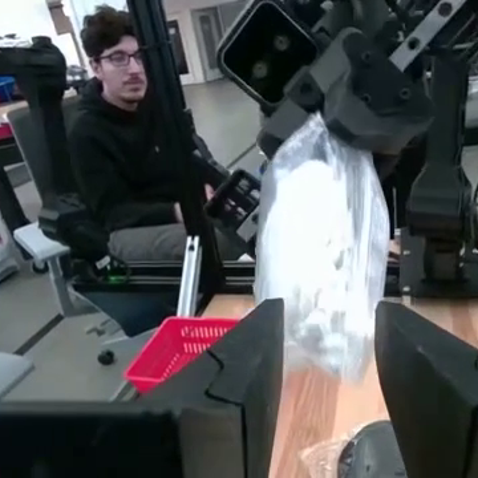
Q1. So how far away from us is the packet located at (320,252) in this picture? (in m) Reply in plain English.
A1. It's about 0.142 m away.

